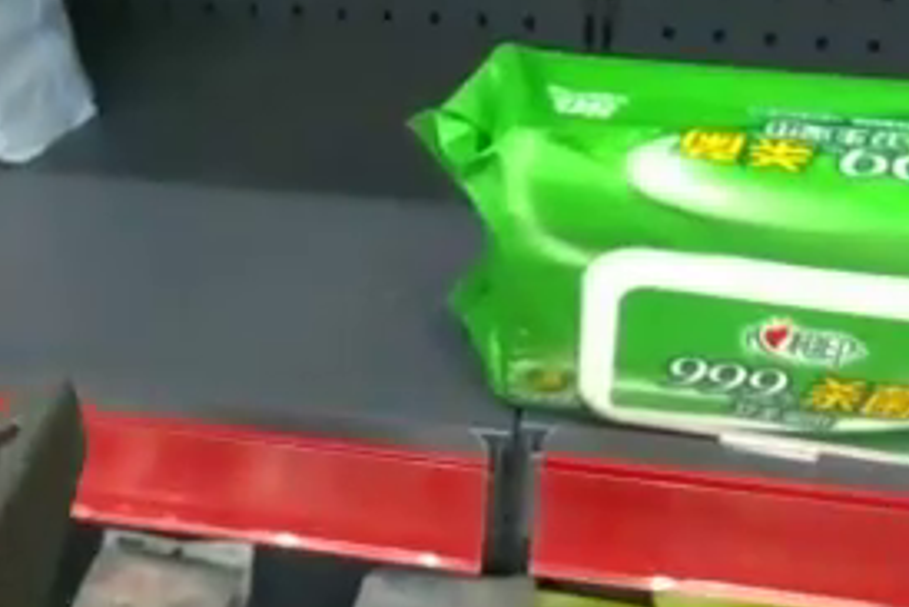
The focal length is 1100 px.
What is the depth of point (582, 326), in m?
0.306
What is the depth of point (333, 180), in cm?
47.6
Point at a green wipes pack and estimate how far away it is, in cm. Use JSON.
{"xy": [794, 243], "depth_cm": 26.7}
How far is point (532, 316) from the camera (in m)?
0.313
